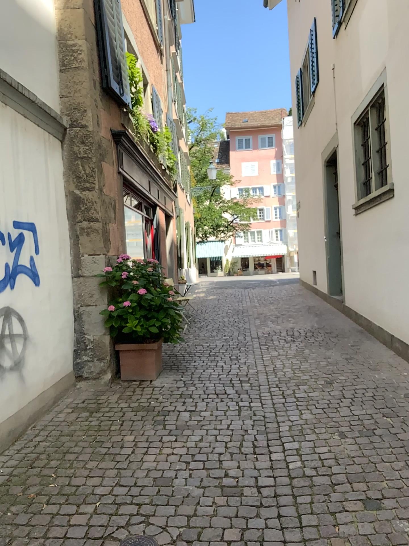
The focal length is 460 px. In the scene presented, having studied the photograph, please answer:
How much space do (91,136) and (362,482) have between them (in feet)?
13.6

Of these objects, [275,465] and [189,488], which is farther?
[275,465]

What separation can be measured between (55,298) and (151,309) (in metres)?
1.03

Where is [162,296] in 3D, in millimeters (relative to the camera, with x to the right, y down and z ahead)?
(-470, 271, 4941)

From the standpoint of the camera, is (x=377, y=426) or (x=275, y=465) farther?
(x=377, y=426)

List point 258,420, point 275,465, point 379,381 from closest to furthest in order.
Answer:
point 275,465, point 258,420, point 379,381

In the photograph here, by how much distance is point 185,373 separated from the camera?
492 centimetres

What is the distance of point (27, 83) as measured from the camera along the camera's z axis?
391 centimetres

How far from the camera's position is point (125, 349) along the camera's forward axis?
15.5ft

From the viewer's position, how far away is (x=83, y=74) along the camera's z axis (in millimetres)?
4766

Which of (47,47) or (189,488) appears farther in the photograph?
(47,47)

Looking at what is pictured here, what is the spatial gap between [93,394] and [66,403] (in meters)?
0.29

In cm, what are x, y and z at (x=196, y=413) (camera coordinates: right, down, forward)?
(-8, 119, 383)

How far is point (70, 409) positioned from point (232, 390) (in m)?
1.48

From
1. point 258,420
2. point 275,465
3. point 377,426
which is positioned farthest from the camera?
point 258,420

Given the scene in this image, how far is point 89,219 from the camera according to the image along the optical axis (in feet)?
15.6

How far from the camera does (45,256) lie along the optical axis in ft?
13.3

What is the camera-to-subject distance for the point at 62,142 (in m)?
4.50

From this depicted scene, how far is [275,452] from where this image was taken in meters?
3.08

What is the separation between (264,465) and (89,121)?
382 centimetres

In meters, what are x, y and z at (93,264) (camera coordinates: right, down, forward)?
(-1.16, -0.07, 4.76)

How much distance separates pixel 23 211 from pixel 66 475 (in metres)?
2.05

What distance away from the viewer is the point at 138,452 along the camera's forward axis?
10.4ft
